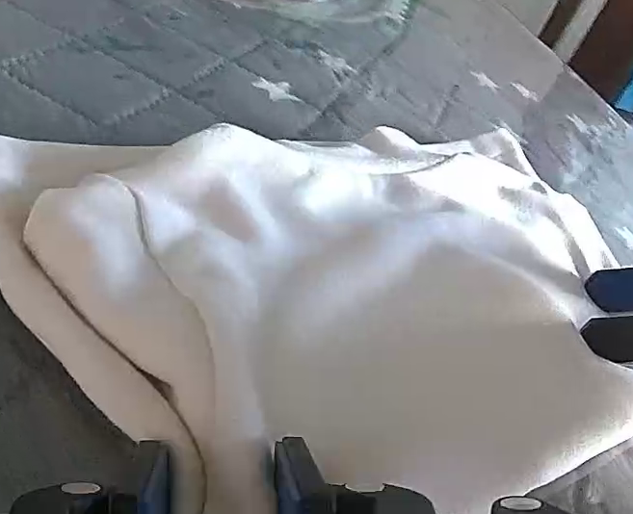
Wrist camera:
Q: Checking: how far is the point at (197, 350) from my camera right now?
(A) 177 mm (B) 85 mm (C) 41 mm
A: A
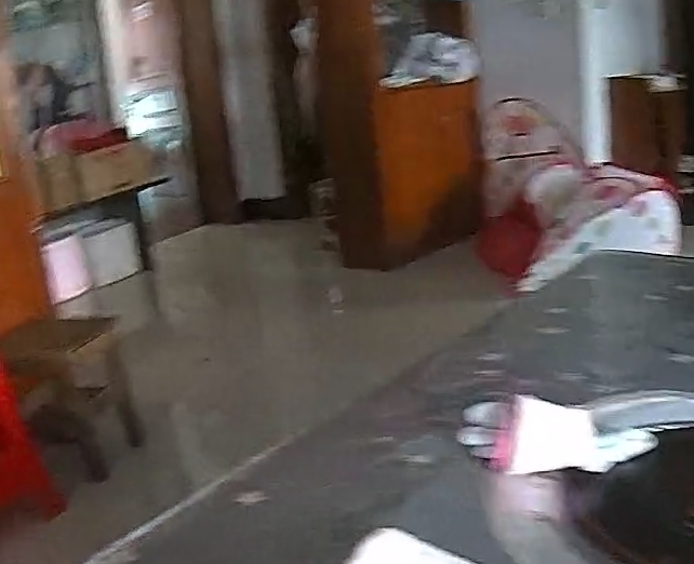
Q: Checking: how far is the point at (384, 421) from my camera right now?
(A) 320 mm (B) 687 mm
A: B
